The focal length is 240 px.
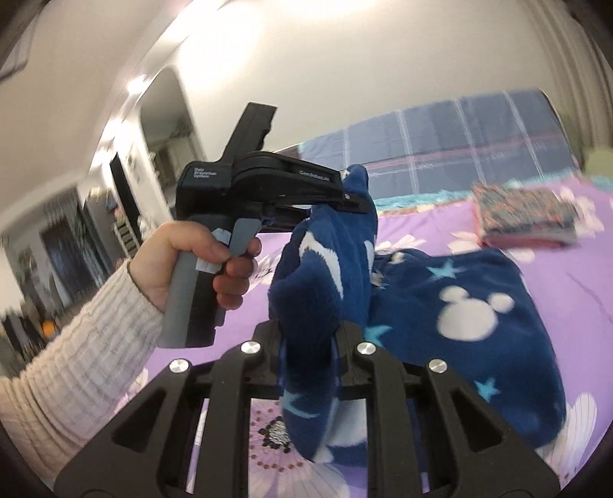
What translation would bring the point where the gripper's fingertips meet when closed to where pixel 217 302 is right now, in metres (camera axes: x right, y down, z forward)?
(-0.068, 0.008, 0.034)

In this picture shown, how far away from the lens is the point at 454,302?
0.23m

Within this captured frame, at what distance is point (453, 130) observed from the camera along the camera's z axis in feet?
2.68

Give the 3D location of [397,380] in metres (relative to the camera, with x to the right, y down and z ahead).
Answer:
(0.028, 0.043, 0.061)

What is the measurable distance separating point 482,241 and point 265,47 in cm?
171.4

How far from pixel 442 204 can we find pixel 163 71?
2.86 m

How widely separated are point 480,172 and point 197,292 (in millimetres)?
1046

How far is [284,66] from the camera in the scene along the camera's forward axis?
1.22m

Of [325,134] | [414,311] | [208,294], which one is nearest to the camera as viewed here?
[208,294]

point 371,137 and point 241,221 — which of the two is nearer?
point 241,221

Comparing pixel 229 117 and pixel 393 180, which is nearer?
pixel 393 180

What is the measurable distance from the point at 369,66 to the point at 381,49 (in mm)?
135

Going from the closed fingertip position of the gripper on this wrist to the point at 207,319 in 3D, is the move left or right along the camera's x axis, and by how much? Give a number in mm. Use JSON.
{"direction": "left", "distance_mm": 75}

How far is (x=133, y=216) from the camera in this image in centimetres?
308.3

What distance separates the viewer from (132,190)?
2.78 meters

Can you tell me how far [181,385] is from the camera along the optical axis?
58 mm

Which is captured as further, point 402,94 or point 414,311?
point 402,94

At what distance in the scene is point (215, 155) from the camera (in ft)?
5.88

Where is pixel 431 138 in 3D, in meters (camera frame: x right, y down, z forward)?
(0.551, -0.464, 0.870)

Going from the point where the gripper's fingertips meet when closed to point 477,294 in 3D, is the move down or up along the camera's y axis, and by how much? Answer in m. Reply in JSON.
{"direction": "down", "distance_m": 0.026}

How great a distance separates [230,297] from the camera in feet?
0.55

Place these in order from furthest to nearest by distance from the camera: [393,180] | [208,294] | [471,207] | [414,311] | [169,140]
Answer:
[169,140], [393,180], [471,207], [414,311], [208,294]

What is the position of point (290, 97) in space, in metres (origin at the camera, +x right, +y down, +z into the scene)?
(-0.107, -0.934, 1.301)

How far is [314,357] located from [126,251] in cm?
457.5

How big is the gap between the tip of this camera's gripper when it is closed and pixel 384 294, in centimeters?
20.2

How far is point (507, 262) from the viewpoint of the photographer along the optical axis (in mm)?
238
